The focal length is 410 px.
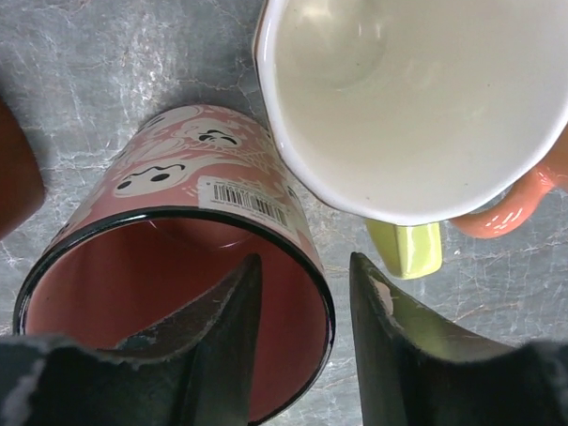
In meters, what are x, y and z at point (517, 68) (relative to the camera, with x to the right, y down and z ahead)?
(0.067, -0.041, 0.111)

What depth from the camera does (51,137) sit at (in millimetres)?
201

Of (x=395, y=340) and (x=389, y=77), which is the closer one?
(x=395, y=340)

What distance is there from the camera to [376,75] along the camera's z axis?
18.4 cm

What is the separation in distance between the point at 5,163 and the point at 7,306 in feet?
0.34

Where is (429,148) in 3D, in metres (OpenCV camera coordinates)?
(0.047, -0.021, 0.128)

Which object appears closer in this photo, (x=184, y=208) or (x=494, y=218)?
(x=184, y=208)

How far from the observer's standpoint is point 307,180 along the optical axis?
3.98 inches

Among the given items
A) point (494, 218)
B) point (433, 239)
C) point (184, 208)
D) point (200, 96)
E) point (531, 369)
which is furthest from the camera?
point (200, 96)

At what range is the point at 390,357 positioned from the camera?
0.249 ft

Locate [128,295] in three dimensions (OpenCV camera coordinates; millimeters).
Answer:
(-63, 34, 170)

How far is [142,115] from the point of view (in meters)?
0.20

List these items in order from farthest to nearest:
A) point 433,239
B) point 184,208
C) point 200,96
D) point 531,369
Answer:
point 200,96
point 433,239
point 184,208
point 531,369

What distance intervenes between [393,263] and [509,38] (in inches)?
3.04

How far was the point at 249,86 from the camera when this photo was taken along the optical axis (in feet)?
0.66

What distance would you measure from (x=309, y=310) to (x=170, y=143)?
7.4cm

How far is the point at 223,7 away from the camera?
0.18 m

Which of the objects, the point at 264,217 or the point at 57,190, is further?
the point at 57,190

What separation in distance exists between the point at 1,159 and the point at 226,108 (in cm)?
9.9

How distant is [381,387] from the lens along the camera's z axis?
0.09m

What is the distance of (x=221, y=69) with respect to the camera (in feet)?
0.64

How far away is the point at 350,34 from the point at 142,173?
121mm

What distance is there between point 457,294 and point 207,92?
0.21 meters
